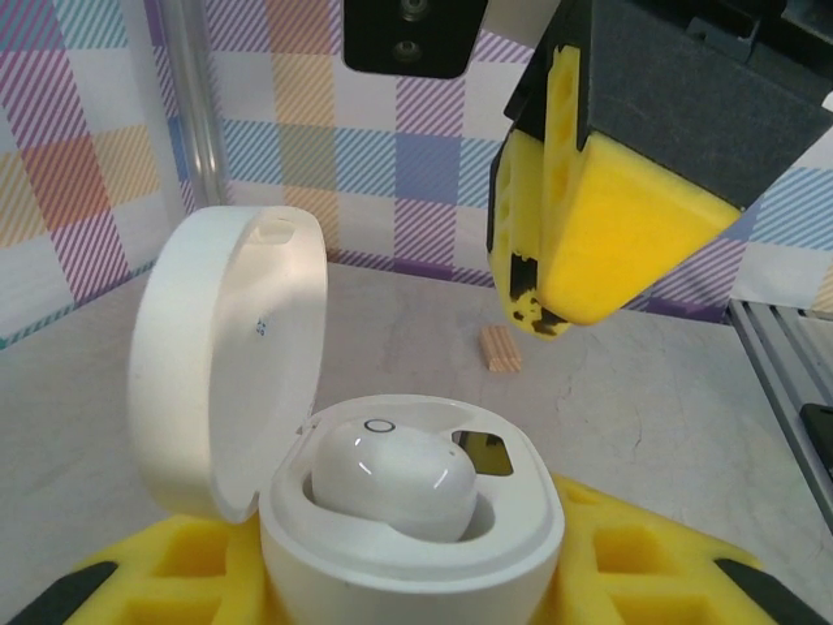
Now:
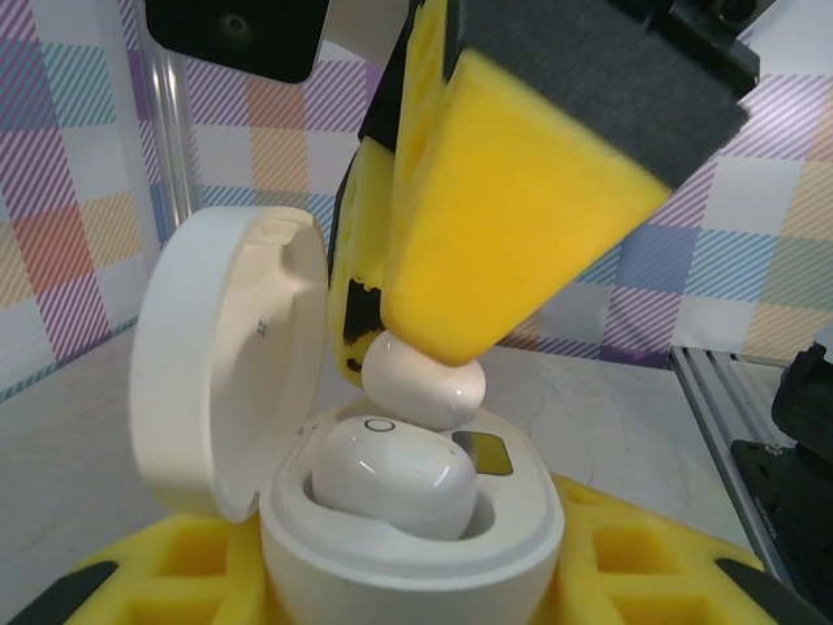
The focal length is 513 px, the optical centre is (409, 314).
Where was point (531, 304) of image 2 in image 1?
moved
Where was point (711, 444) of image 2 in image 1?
[776, 407]
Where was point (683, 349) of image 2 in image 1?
[744, 303]
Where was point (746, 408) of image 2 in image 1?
[817, 369]
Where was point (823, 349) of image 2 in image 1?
out of view
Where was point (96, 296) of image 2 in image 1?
[114, 235]
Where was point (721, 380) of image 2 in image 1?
[788, 338]
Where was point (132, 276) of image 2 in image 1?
[151, 216]
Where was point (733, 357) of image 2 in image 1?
[801, 313]
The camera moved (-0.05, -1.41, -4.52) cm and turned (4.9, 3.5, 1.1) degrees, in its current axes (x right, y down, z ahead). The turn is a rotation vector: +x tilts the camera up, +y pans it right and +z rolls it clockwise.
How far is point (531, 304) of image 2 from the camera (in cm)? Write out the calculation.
In image 1: it moved, so can't triangulate
Depth by eye ≈ 6.9 cm
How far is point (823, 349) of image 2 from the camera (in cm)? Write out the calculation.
In image 1: out of view, so can't triangulate
Depth by eye ≈ 34.9 cm
